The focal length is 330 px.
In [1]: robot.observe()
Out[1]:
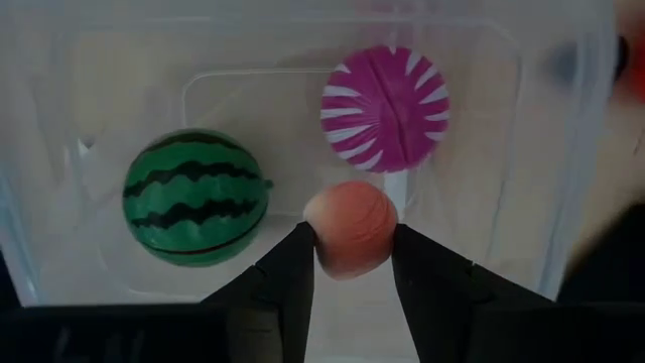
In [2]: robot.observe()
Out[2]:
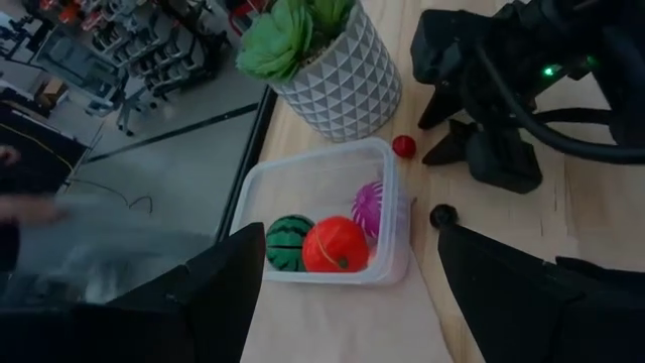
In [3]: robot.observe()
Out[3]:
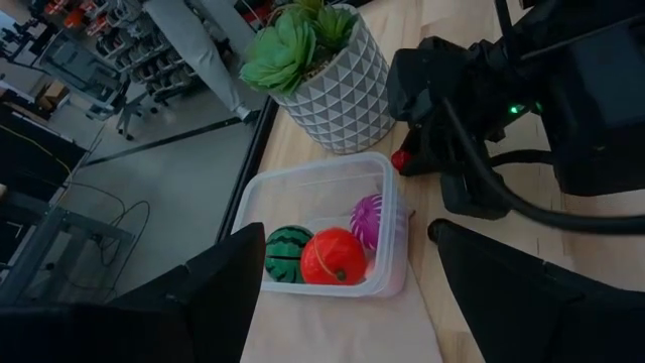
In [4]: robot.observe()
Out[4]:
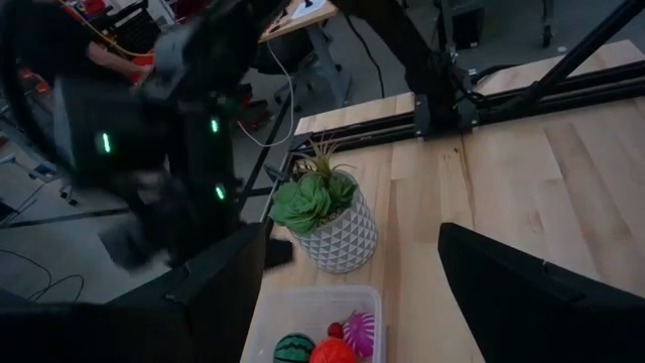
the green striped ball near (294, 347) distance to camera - 0.429 m
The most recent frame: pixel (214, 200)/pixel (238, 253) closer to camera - pixel (238, 253)
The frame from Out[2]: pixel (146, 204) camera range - 2.687 m
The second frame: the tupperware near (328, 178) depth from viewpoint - 0.414 m
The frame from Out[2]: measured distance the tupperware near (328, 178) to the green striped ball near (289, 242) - 0.119 m
